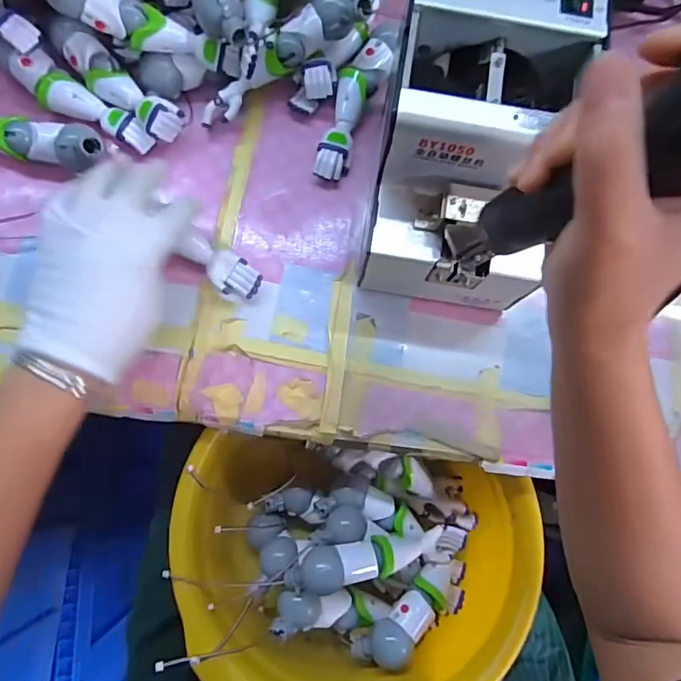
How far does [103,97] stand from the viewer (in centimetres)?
40.9

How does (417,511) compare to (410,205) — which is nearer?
(410,205)

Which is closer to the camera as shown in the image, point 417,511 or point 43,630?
point 417,511

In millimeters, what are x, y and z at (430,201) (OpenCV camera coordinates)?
(62, -95, 342)

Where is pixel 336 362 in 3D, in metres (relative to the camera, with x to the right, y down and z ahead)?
(-0.003, 0.018, 0.399)

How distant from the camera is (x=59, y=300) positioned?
30.7 centimetres

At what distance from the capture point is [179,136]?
427 mm

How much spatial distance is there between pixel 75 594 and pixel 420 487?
1.871 feet

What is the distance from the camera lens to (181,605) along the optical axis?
374 millimetres

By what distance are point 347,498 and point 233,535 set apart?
11.5 cm

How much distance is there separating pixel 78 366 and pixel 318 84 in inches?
11.72

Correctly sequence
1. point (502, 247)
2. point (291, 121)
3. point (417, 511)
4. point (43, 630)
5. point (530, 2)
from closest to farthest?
point (502, 247)
point (530, 2)
point (291, 121)
point (417, 511)
point (43, 630)

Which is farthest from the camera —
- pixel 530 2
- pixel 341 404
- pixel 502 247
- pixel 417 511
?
pixel 417 511

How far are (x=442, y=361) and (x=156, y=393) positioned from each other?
0.754 ft

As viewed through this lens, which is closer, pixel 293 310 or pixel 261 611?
pixel 293 310

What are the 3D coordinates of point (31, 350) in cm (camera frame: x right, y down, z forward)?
(-18.2, 0.6, 29.4)

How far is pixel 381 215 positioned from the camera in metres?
0.346

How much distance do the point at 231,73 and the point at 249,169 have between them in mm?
77

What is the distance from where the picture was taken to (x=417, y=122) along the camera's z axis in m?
0.289

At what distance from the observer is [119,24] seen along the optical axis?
381 millimetres

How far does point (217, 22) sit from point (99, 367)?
27.5 centimetres

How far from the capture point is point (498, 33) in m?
0.322

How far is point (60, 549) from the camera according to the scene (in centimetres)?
70.1
